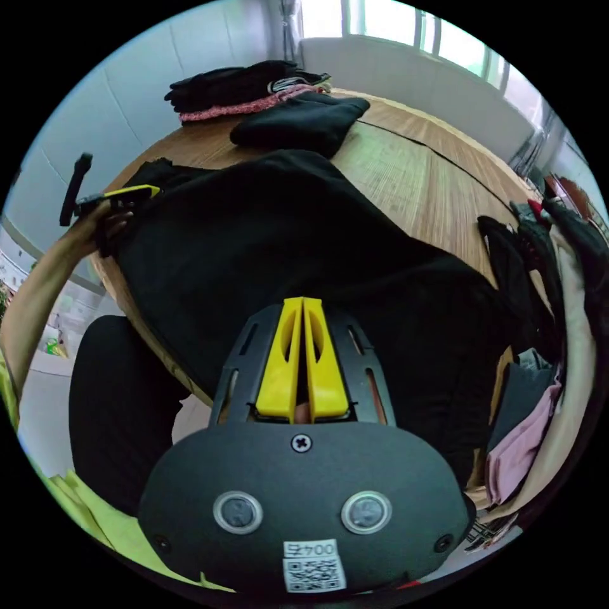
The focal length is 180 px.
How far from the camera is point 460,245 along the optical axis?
0.24 m

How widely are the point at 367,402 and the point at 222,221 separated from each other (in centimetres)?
24.9

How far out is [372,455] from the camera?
4.0 cm

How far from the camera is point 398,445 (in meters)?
0.04

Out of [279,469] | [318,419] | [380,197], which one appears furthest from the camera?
[380,197]

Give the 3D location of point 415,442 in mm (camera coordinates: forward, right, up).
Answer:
(42, 36, -43)

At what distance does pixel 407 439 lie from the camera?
4.3 centimetres

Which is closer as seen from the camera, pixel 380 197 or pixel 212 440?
pixel 212 440

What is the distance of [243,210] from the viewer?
0.21 meters

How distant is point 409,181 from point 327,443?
44.6 cm

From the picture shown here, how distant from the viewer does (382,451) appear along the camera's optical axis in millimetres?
41

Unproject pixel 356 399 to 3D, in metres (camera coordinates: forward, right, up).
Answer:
(0.062, 0.019, -0.034)

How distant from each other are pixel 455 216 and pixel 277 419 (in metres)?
0.45

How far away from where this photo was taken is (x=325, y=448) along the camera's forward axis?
1.71 inches

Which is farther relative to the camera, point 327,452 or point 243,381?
point 243,381

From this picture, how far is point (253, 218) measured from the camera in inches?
8.07

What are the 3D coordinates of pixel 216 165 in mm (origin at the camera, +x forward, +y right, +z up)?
(298, -207, 332)

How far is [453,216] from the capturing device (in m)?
0.26

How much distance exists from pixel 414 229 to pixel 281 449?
1.061ft

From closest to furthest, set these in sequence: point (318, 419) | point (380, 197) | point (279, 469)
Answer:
point (279, 469) → point (318, 419) → point (380, 197)

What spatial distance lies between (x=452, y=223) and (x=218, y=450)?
435 mm
